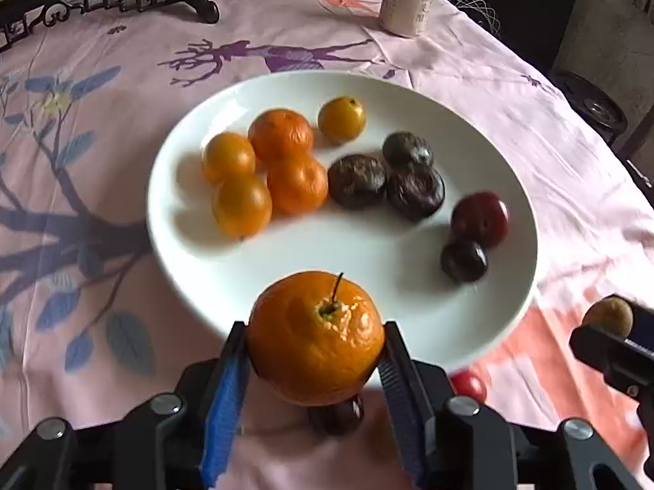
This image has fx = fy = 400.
Q1. If you push the white plate at (449, 325) toward the centre of the photo, on which side of it are you, left or right?
A1. Right

Q2. If a robot sorting these two by position mixed up its rule and ordered them left-to-right instead of right-to-left, which comes first, the red tomato at (467, 383) or the smooth orange at (314, 343)?
A2. The smooth orange

Q3. If you faced the camera, which of your ears, left or right, would be farther from the white plate at (449, 325)?
A3. Right

